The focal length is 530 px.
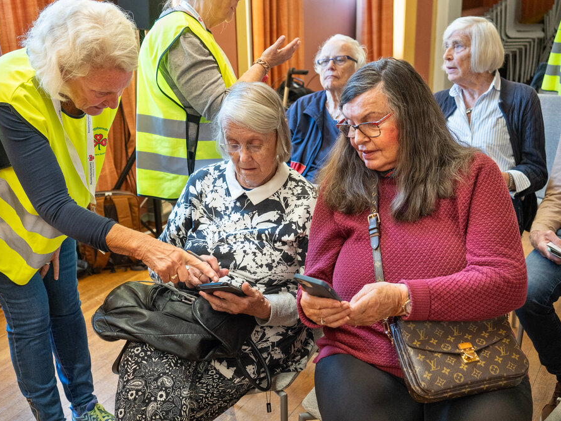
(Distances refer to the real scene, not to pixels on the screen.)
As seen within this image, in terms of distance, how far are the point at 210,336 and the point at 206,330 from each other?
0.02 metres

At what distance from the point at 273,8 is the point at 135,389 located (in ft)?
11.4

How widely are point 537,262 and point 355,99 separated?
1038mm

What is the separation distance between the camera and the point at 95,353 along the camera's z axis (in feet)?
8.38

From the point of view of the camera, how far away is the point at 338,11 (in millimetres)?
5429

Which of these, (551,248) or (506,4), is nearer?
(551,248)

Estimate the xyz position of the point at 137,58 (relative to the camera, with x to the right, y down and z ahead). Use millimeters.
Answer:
(-394, -418, 1452)

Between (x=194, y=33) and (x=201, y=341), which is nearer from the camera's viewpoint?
(x=201, y=341)

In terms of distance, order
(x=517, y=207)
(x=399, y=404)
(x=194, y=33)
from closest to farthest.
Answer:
1. (x=399, y=404)
2. (x=194, y=33)
3. (x=517, y=207)

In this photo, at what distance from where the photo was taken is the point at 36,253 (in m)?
1.56

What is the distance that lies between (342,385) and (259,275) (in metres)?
0.43

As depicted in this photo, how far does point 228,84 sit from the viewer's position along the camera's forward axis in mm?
2056

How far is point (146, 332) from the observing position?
4.90 ft

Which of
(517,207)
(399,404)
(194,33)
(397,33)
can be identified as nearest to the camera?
(399,404)

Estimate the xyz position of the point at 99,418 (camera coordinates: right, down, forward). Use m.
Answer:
(-0.65, 0.75, 1.89)

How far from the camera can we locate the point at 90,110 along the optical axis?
1.51m

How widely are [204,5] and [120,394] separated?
1384 millimetres

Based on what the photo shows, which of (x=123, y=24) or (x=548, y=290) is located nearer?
(x=123, y=24)

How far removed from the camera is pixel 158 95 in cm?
203

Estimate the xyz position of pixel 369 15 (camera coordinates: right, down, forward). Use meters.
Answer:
(0.92, -2.01, 5.50)

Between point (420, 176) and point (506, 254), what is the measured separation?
0.99 ft

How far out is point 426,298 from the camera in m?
1.31

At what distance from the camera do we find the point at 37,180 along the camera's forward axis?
1.37 metres
